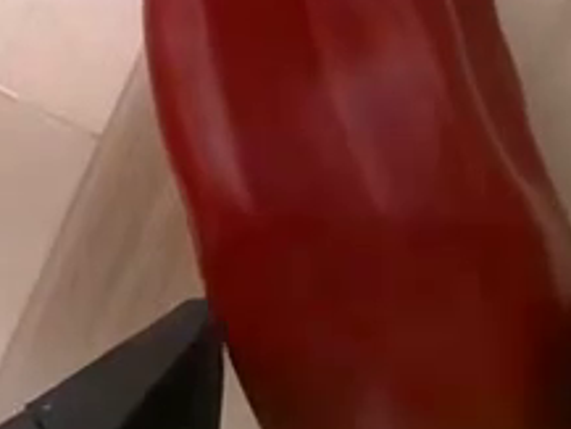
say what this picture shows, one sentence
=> A blurry close-up of a shiny dark red object, possibly a pepper, with a black gripper part at the lower left and a pale beige and light brown surface behind.
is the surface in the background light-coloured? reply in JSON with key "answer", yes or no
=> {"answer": "yes"}
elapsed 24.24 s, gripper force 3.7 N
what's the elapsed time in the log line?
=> 24.24 s
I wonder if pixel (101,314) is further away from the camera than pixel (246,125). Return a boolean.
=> True
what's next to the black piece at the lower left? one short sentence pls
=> A glossy dark red object is right next to the black piece.
